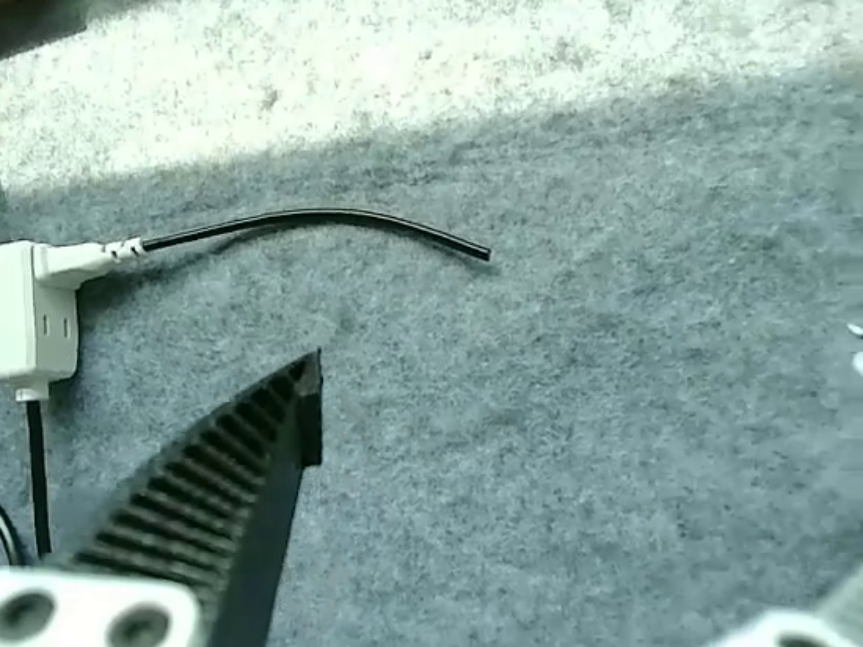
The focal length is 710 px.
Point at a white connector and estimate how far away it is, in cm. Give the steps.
Location: (32, 280)
Edges: (62, 246), (64, 377)
Apparent span = √((64 - 62)² + (377 - 246)²) = 131 px
Real span ≈ 4.8 cm
Distance = focal length × real span / apparent span = 710 × 4.8 / 131 = 26.0 cm
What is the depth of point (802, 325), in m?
0.214
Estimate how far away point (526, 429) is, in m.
0.230
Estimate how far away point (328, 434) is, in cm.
24.4
